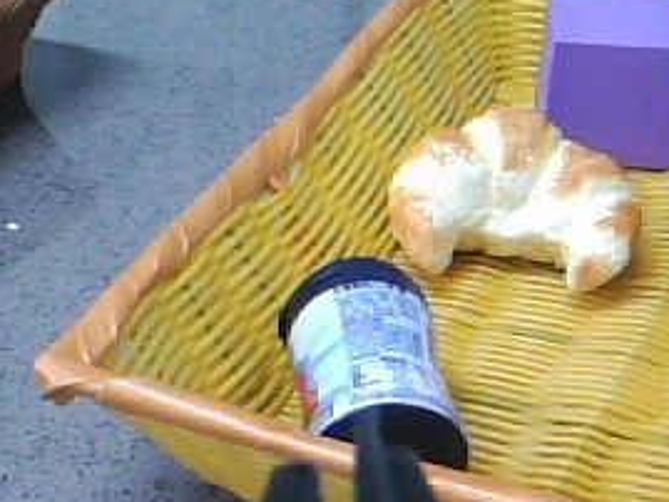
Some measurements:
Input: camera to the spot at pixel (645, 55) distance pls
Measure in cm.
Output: 51.3 cm
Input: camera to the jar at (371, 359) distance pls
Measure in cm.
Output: 35.3 cm
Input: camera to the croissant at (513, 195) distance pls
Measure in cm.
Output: 47.1 cm
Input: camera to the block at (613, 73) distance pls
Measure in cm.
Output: 51.8 cm
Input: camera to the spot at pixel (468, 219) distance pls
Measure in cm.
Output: 46.9 cm
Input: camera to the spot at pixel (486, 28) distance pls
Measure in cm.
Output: 59.9 cm
